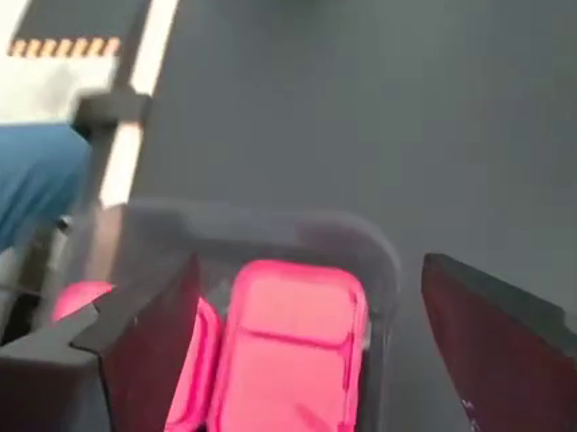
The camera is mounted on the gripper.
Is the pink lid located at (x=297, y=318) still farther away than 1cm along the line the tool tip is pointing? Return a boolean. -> True
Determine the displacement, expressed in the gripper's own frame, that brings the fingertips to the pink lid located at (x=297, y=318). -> Left: 0.3cm / down: 3.8cm / forward: 3.0cm
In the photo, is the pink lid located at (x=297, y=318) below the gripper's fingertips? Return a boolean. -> True
